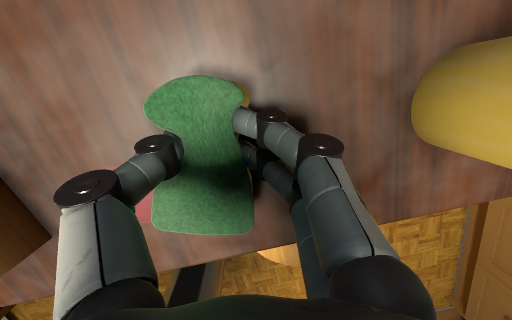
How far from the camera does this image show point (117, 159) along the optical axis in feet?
0.472

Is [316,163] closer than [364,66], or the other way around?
[316,163]

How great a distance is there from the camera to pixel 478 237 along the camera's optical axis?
1.276 metres

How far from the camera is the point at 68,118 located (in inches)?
5.22

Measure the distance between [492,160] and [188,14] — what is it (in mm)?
186

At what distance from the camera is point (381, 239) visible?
0.153ft

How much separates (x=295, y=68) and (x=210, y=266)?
0.850 metres

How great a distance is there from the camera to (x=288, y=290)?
1.487 meters

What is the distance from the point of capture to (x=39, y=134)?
0.444 feet

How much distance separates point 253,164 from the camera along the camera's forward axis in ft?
0.387

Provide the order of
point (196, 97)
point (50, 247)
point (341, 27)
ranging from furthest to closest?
point (50, 247) > point (341, 27) > point (196, 97)

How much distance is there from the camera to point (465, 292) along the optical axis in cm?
146.9

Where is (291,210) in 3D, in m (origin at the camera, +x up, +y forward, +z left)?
(-0.023, 0.091, -0.016)

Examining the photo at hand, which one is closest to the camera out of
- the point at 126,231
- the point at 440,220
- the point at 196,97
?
the point at 126,231

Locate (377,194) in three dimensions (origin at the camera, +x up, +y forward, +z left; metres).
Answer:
(-0.029, 0.164, -0.101)

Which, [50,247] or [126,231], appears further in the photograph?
[50,247]

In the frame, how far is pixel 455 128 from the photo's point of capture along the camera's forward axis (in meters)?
0.112

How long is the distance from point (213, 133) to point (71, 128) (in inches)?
4.21

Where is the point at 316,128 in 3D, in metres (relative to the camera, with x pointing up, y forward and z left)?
(0.023, 0.143, -0.044)

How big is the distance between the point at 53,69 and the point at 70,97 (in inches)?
0.68

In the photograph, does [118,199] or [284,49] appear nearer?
[118,199]

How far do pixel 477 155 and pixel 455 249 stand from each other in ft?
6.420

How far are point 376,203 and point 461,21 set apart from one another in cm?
13.3
